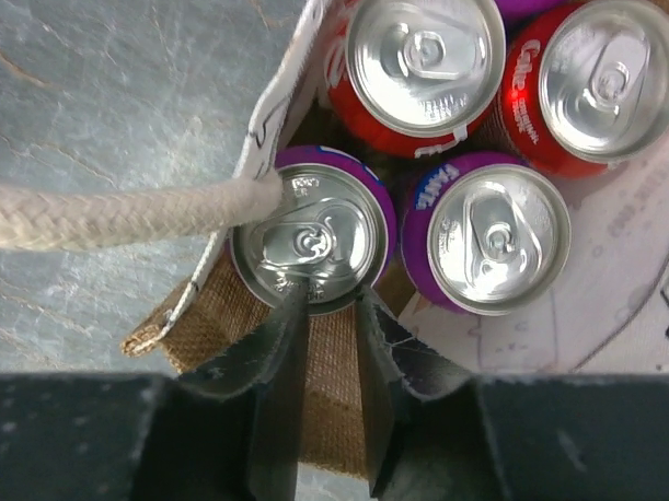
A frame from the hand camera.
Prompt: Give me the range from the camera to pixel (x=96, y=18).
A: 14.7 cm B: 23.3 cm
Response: B: 23.3 cm

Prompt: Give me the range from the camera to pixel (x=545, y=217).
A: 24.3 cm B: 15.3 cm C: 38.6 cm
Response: B: 15.3 cm

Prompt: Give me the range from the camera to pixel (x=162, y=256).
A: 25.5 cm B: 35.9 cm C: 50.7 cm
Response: A: 25.5 cm

